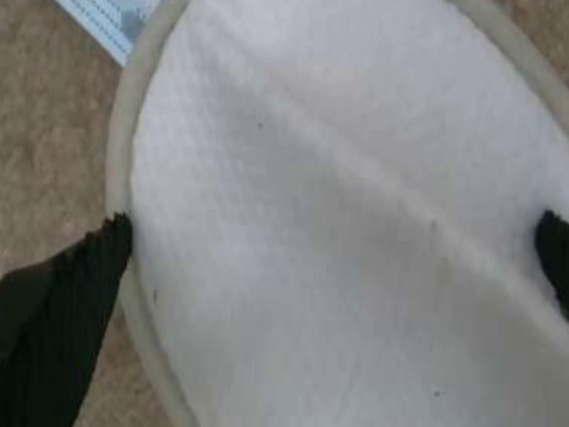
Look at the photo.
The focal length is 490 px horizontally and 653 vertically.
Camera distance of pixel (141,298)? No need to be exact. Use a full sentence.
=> The distance from the camera to pixel (141,298) comes out to 12 centimeters.
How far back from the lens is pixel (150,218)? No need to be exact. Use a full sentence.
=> Pixel (150,218) appears at a camera distance of 12 centimeters.
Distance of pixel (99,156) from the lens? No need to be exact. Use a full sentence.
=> In this image, the depth of pixel (99,156) is roughly 14 centimeters.
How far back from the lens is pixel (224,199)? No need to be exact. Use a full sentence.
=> The z-distance from the camera to pixel (224,199) is 12 centimeters.
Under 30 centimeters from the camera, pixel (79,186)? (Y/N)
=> Y
